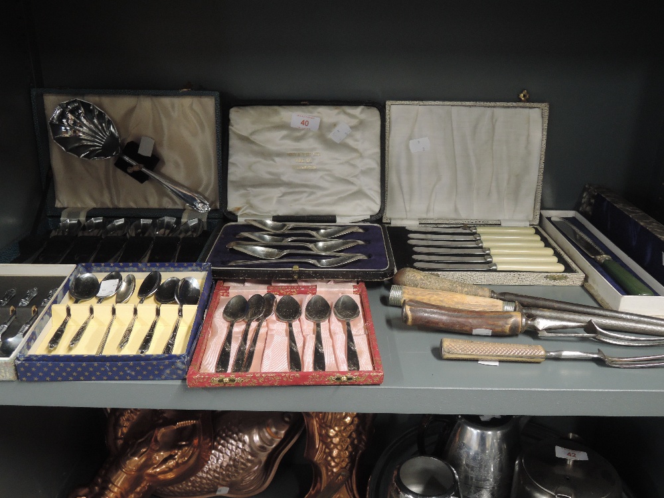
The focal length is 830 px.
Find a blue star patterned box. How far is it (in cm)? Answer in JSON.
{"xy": [119, 324], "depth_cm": 76.2}
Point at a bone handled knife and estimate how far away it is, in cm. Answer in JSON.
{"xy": [493, 266], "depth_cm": 85.4}
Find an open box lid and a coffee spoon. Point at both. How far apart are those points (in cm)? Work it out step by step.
Open box lid: pixel (132, 122), depth ~ 93.2 cm
Coffee spoon: pixel (291, 226), depth ~ 92.0 cm
Gap across the image ~ 21.5 cm
Depth gap = 93.2 - 92.0 = 1.2 cm
Total distance = sqrt(gap across the image**2 + depth gap**2) = sqrt(21.5**2 + 1.2**2) = 21.5 cm
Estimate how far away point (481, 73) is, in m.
0.940
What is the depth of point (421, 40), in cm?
92.2
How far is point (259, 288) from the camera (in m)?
0.825
